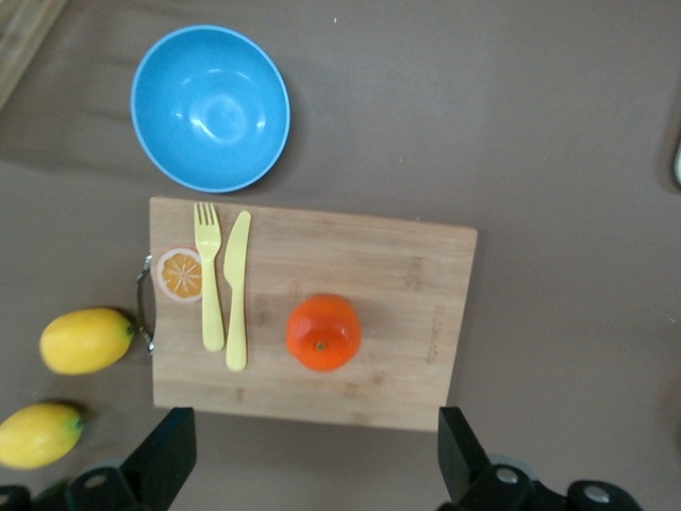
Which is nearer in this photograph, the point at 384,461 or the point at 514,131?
the point at 514,131

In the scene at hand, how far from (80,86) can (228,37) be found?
0.17m

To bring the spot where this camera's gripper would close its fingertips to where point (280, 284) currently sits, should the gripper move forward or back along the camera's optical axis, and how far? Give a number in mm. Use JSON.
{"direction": "forward", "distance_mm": 267}

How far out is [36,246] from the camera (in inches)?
16.95

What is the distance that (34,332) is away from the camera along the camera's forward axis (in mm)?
454

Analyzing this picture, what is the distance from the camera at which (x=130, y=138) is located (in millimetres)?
406

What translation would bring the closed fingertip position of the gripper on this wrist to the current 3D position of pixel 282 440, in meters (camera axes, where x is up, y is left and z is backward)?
(-0.152, 0.063, -0.325)

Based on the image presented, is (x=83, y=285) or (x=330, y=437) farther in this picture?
(x=330, y=437)

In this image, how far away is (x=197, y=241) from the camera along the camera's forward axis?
412mm

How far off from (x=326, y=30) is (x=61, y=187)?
308 millimetres

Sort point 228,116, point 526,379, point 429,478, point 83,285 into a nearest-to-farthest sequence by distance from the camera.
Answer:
point 228,116, point 83,285, point 526,379, point 429,478

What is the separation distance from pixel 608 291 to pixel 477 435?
0.22 metres

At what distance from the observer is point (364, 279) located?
0.43 metres

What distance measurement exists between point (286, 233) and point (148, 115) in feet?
0.53

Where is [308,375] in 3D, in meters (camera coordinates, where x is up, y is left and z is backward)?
(-0.128, 0.040, -0.458)

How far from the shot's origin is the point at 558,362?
467 mm

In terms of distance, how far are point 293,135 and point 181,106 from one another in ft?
0.35

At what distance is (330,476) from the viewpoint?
1.647 feet

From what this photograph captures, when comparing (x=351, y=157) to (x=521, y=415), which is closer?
(x=351, y=157)

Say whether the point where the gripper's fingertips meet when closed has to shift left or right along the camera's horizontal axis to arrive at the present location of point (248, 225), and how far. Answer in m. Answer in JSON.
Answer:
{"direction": "left", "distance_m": 0.085}

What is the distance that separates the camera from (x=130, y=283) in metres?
0.44

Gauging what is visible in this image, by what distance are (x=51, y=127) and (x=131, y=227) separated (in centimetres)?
12.0

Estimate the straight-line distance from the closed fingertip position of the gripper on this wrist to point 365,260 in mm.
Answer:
271

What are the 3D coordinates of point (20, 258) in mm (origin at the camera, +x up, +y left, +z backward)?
(2, 343, -433)

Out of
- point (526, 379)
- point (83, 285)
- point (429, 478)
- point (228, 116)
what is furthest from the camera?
point (429, 478)

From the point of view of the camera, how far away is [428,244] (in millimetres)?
421

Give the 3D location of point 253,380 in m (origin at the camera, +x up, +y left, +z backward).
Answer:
(-0.134, 0.101, -0.459)
